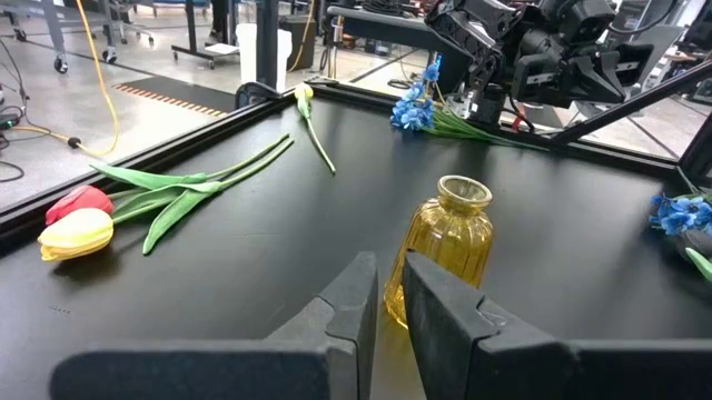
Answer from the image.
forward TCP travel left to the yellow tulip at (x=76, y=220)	15.7 centimeters
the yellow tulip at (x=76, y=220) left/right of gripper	left
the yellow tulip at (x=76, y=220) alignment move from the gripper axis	left 22.9 centimeters, down 5.1 centimeters
